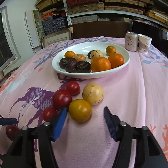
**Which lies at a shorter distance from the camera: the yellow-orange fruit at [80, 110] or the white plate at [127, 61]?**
yellow-orange fruit

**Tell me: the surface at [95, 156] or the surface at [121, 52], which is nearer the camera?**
surface at [95, 156]

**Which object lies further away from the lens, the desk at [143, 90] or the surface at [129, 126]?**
desk at [143, 90]

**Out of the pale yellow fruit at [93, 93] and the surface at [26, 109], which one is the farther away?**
surface at [26, 109]

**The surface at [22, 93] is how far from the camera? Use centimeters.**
20.6

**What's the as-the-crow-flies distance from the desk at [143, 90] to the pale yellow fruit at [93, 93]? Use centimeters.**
12.0

